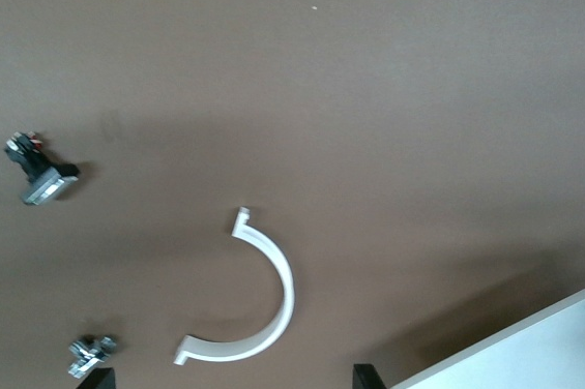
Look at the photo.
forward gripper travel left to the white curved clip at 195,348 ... 0.286 m
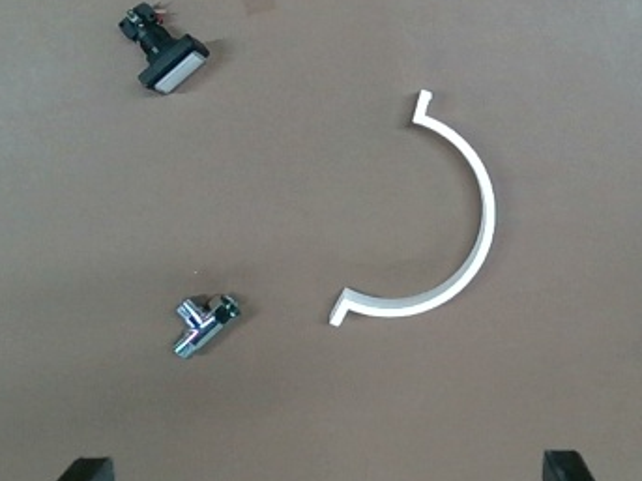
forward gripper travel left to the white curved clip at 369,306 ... 0.409 m
